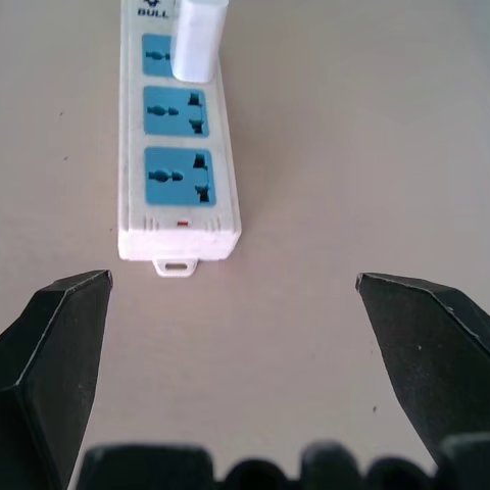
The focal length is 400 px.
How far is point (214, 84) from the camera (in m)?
0.22
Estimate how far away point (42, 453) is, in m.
0.06
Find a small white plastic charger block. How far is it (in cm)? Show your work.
Location: (201, 17)
Endpoints: (173, 34), (219, 43)
Size in the image = √((219 - 173)² + (43 - 34)²) = 47 px
Physical size ≈ 2.4 cm
Distance = focal length × physical size / size in the image = 400 × 2.4 / 47 = 20.4 cm
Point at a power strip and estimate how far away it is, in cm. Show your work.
Location: (179, 201)
Endpoints: (119, 138), (229, 138)
Size in the image = 229 - 119 = 110 px
Physical size ≈ 5.5 cm
Distance = focal length × physical size / size in the image = 400 × 5.5 / 110 = 20.0 cm
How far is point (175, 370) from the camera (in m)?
0.20
